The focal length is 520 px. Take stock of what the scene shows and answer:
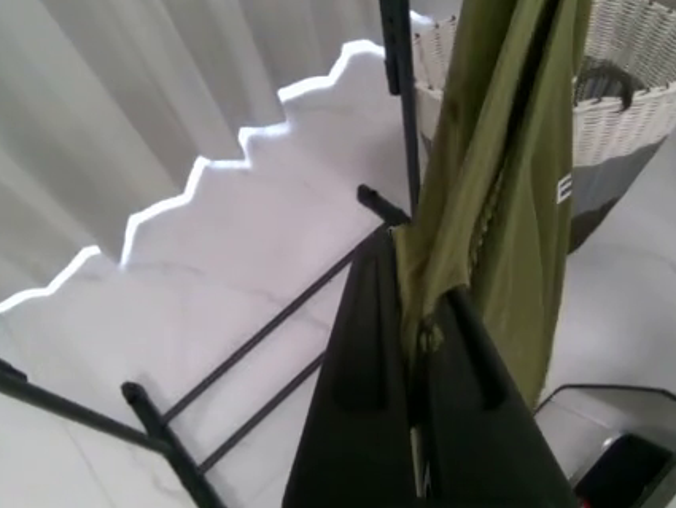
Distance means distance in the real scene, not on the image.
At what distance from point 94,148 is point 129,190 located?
158 millimetres

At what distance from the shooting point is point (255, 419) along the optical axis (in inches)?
42.19

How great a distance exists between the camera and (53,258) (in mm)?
1339

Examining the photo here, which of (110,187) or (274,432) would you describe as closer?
(274,432)

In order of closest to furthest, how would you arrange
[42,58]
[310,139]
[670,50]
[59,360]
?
[670,50]
[42,58]
[59,360]
[310,139]

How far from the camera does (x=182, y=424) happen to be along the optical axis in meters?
1.098

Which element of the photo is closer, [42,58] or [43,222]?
[42,58]

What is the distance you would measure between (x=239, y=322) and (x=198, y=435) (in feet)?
0.869

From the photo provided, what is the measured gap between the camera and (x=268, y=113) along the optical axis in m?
1.501

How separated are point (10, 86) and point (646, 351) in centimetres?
139.6

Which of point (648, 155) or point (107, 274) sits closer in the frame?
point (648, 155)

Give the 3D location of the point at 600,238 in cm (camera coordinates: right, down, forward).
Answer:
(60.5, -3.6, 114.7)

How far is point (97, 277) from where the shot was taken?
4.444ft

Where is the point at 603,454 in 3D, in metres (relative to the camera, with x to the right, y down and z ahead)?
(0.370, 0.279, 0.686)

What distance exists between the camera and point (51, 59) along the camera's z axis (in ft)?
3.528

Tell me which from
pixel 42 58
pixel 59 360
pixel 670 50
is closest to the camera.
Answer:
pixel 670 50

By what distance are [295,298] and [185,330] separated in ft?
0.896

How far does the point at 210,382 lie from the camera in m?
1.133

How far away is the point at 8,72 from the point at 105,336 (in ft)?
2.011

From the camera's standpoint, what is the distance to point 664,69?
3.003 ft

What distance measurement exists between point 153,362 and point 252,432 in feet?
1.005

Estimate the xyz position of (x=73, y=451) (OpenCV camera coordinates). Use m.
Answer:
(-0.571, 0.431, 1.113)

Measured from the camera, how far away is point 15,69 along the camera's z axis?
1.044 m
